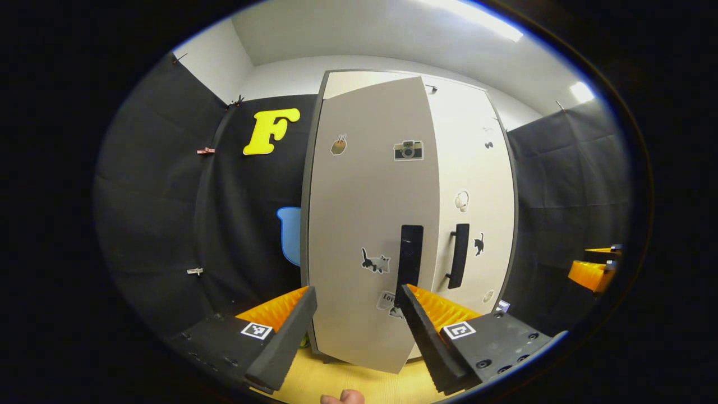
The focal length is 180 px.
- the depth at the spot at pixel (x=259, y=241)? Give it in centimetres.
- About 75.4 centimetres from the camera.
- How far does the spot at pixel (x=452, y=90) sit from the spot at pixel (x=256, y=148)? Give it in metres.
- They're about 0.927 metres apart.
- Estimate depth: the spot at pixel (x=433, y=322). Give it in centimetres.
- 7.4 centimetres.
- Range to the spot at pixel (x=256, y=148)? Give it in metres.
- 0.800 metres from the camera.
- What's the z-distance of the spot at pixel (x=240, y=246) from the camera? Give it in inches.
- Approximately 28.7 inches.
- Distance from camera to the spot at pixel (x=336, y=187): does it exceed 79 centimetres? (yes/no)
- no
